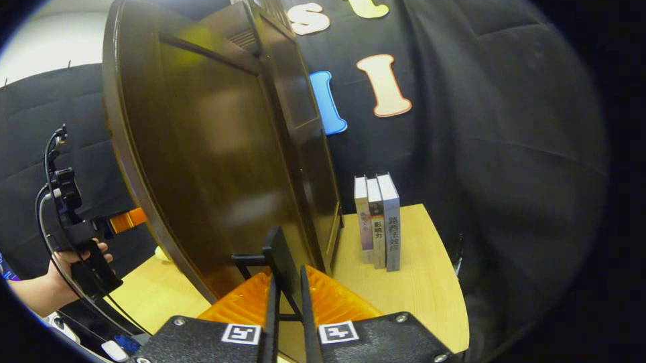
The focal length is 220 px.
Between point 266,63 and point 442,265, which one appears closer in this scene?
point 266,63

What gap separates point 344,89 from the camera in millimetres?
770

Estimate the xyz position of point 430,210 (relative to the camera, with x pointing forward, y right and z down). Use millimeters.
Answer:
(857, 479, 147)

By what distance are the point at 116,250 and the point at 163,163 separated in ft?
3.76

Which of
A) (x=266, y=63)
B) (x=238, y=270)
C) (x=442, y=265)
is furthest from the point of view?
(x=442, y=265)

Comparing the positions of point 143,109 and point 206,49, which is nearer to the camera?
point 143,109

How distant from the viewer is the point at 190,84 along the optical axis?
0.11m

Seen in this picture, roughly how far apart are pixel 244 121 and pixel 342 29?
0.85m

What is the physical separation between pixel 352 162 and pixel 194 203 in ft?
2.51

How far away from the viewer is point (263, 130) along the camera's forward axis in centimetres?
24.1

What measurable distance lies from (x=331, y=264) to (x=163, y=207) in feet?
1.51

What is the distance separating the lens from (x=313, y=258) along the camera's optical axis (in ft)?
1.13

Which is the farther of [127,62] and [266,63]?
[266,63]

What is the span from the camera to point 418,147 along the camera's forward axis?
79.7cm

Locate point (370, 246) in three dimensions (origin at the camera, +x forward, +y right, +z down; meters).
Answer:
(0.443, 0.108, 0.159)

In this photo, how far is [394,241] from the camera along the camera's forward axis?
396 millimetres

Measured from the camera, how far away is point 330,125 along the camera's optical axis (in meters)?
0.80

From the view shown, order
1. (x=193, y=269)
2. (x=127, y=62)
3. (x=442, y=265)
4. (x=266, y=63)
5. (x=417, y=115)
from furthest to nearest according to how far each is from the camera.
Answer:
(x=417, y=115), (x=442, y=265), (x=266, y=63), (x=193, y=269), (x=127, y=62)

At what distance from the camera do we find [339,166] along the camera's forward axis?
0.85 metres

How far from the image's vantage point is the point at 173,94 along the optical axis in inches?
3.56

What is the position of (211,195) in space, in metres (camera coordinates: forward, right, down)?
(0.127, -0.073, 0.011)

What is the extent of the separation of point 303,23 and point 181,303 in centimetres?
124.5

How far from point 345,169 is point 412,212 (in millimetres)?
327
